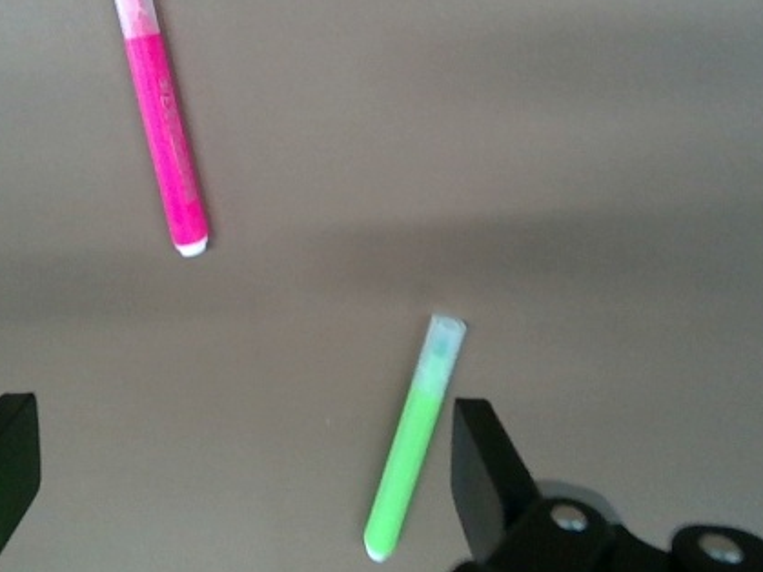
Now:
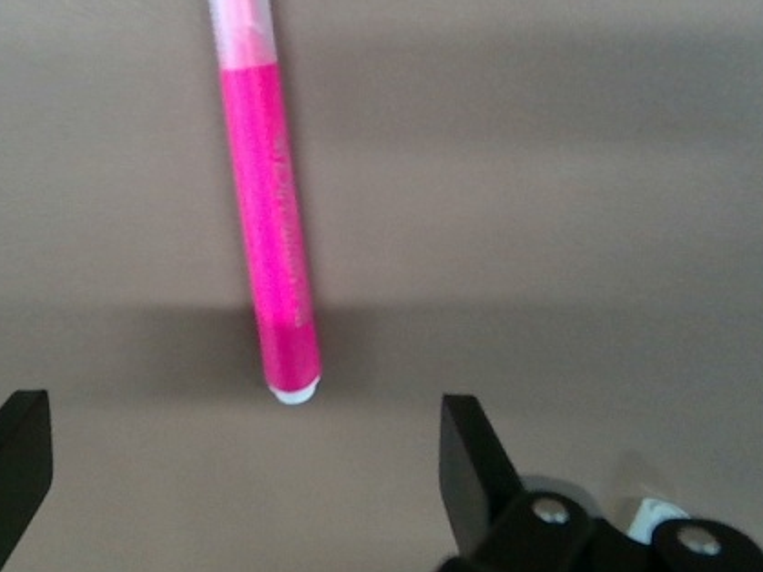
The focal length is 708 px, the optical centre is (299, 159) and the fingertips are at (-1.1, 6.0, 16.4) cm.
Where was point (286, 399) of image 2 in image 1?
[187, 251]
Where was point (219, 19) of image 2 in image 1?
[119, 8]
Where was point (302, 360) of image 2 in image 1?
[192, 225]
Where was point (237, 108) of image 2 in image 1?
[135, 64]
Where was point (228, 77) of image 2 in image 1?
[128, 44]
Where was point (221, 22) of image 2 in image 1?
[120, 10]
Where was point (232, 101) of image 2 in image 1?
[132, 60]
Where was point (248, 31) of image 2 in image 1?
[138, 14]
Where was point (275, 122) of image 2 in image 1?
[161, 71]
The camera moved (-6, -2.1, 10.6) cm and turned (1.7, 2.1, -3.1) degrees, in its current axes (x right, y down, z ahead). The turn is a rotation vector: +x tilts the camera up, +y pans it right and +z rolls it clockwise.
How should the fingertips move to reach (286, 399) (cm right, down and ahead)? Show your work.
Same point in image 1: (187, 251)
Lens distortion: small
Corrected for the turn = (187, 251) rotated by (-1.7, -2.1, 3.1) degrees = (154, 266)
Shift in y = 266 - 399 = -133 px
Pixels from centre = 266 - 159 = 107 px
Depth = (focal length * move down - pixels from centre * move ahead) / shift = (708 * (-2.1) - 107 * 10.6) / (-133) = (-1486.8 - 1134.2) / (-133) = -2621 / (-133) = 19.7 cm
Right of the camera = (x - centre x) * depth / focal length = (286 - 299) * 19.7 / 708 = -0.4 cm
Down from the camera = (y - centre y) * depth / focal length = (399 - 159) * 19.7 / 708 = 6.7 cm
From the fingertips = (right, down, depth) - fingertips = (-0.4, 6.7, 19.7) - (-1.1, 6.0, 16.4) = (0.7, 0.7, 3.3) cm
Between the fingers? no
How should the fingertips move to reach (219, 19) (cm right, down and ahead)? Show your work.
Same point in image 1: (119, 8)
Lens distortion: small
Corrected for the turn = (119, 8) rotated by (-1.7, -2.1, 3.1) degrees = (100, 18)
Shift in x = 100 - 219 = -119 px
Pixels from centre = 100 - 299 = -199 px
Depth = (focal length * move right - pixels from centre * move ahead) / shift = (708 * (-6) - (-199) * 10.6) / (-119) = (-4248 - (-2109.4)) / (-119) = -2138.6 / (-119) = 18.0 cm
Right of the camera = (x - centre x) * depth / focal length = (219 - 299) * 18.0 / 708 = -2.0 cm
Down from the camera = (y - centre y) * depth / focal length = (19 - 159) * 18.0 / 708 = -3.6 cm
From the fingertips = (right, down, depth) - fingertips = (-2.0, -3.6, 18.0) - (-1.1, 6.0, 16.4) = (-0.9, -9.6, 1.6) cm
Between the fingers? no
